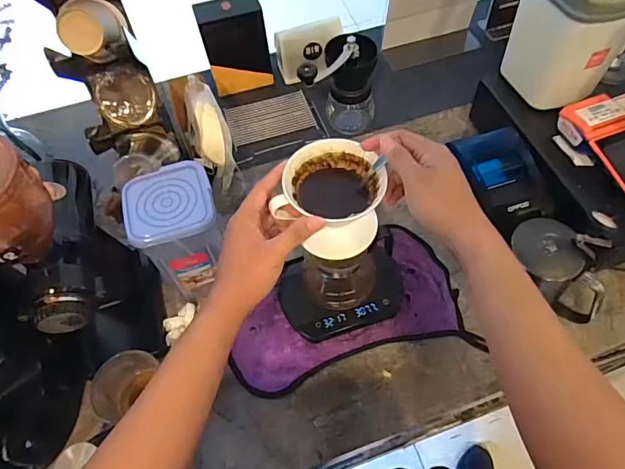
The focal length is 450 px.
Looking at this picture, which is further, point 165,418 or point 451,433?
point 451,433

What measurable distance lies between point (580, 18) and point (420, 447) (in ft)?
3.819

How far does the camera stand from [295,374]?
0.616m

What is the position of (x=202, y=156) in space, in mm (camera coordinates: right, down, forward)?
(-182, -130, 748)

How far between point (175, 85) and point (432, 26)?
0.547 metres

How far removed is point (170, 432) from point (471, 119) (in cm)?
72.1

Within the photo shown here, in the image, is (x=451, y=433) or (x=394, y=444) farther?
(x=451, y=433)

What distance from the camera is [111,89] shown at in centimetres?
73.2

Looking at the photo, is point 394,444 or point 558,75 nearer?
point 558,75

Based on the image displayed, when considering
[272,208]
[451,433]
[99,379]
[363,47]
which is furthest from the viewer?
[451,433]

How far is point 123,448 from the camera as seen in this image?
1.132 feet

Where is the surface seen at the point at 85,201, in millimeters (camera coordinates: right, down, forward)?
(-288, -42, 575)

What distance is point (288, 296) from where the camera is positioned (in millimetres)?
652

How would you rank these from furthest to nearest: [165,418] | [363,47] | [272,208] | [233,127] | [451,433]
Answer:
[451,433] > [233,127] > [363,47] > [272,208] > [165,418]

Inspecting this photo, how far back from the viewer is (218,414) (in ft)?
1.951

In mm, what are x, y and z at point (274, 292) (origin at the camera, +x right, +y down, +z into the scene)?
(-57, 86, 667)

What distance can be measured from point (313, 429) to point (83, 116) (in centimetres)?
76.6

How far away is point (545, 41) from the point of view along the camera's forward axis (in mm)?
643

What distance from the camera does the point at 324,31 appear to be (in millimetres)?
853

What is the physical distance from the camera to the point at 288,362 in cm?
62.3

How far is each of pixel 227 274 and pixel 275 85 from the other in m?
0.596

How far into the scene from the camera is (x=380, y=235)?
0.588 metres

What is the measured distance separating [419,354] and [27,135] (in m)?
0.747
